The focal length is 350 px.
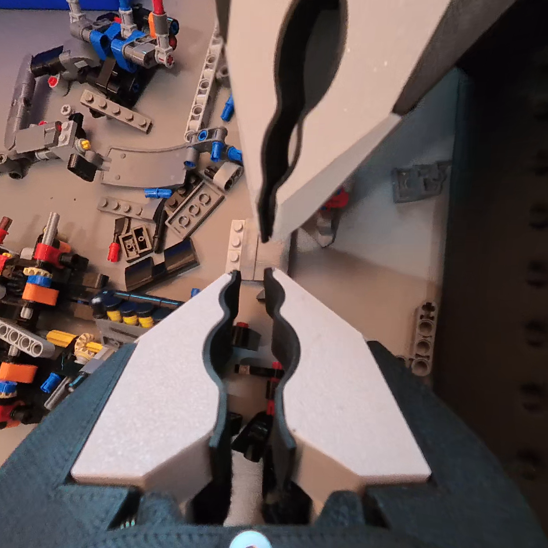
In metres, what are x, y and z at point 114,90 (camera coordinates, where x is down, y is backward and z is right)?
(-0.103, -0.210, -0.092)

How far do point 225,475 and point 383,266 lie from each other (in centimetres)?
11.8

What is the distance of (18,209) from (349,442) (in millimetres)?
243

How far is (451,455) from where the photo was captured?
6.5 centimetres

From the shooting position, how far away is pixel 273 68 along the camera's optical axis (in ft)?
0.363

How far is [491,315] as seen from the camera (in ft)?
0.431

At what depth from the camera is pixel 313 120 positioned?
0.110 m

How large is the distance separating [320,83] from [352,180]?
53 mm

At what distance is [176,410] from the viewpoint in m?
0.071

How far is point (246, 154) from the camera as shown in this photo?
126 mm

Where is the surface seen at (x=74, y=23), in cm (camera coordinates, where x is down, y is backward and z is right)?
(-14.1, -21.1, -11.4)

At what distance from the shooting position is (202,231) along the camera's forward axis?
189mm

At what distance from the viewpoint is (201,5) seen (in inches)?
9.21

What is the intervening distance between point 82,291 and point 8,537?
14.7 cm

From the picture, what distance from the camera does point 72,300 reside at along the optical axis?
0.180 meters

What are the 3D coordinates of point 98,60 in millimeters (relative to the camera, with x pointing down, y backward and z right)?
(-126, -220, -106)
